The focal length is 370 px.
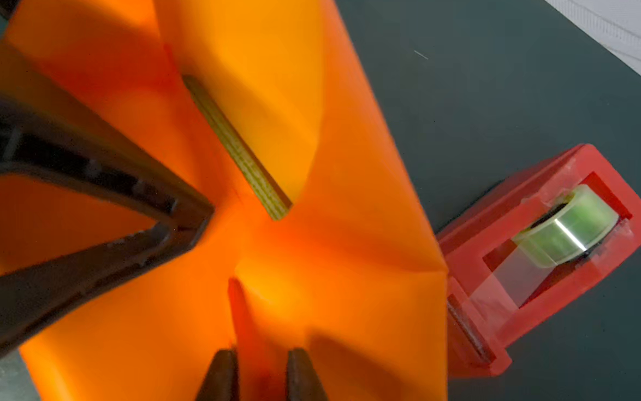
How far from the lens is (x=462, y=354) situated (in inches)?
8.15

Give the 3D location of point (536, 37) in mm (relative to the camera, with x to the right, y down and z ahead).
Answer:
(197, -144, 369)

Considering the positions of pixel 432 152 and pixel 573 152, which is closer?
pixel 573 152

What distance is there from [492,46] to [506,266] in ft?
0.715

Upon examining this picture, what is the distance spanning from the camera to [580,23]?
402 millimetres

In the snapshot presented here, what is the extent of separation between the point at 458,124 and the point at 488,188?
5.2cm

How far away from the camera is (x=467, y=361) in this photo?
0.678 feet

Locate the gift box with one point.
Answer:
(237, 147)

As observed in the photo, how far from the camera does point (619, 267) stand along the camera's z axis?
0.319 meters

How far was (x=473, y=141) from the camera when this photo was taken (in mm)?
317

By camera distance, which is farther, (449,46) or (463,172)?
(449,46)

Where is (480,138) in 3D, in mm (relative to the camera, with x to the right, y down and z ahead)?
(126, -49, 321)

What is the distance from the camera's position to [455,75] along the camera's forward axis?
0.333 metres

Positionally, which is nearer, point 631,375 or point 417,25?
point 631,375

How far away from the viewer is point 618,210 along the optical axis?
249 mm

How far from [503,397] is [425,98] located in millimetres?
202

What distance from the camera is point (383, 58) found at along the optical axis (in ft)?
1.040

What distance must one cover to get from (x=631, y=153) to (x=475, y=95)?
0.140 meters
